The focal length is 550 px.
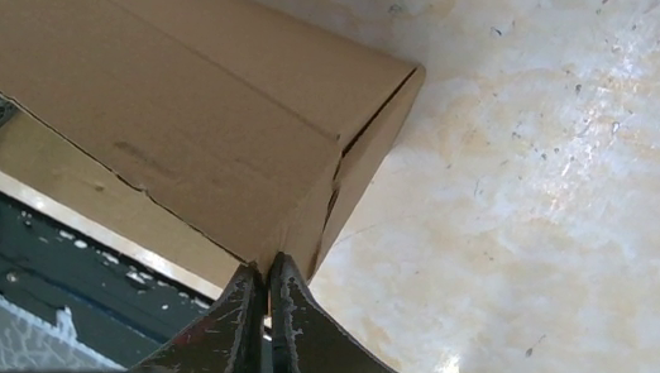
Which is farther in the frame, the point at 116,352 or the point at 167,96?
the point at 116,352

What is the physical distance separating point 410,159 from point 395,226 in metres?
0.050

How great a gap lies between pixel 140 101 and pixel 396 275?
282 millimetres

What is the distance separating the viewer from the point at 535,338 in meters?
0.379

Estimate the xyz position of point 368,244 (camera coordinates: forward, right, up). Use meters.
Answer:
(0.388, 0.026, -0.041)

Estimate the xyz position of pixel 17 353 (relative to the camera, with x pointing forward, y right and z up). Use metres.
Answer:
(0.553, -0.334, -0.178)

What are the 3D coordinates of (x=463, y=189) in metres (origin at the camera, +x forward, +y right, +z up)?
(0.353, 0.083, -0.002)

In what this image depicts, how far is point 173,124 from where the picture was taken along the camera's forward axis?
0.137m

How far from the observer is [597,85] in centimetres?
30.9

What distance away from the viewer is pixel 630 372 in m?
0.369

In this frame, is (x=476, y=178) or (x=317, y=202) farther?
(x=476, y=178)

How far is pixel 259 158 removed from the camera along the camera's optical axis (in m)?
0.139

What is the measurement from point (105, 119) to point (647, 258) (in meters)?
0.324

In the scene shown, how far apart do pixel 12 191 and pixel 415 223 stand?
0.361 meters

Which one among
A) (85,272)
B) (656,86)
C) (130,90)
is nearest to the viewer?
(130,90)

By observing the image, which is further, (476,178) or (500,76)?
(476,178)

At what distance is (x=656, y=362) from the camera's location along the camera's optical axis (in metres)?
0.361

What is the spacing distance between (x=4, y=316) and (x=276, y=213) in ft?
1.763

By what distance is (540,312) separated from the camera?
1.216 feet

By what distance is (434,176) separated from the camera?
1.166ft

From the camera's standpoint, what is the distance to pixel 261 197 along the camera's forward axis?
0.431 feet

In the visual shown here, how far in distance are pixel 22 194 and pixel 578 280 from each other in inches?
17.77

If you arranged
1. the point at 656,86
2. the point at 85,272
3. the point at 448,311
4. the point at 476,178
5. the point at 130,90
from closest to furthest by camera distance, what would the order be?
the point at 130,90 → the point at 656,86 → the point at 476,178 → the point at 448,311 → the point at 85,272
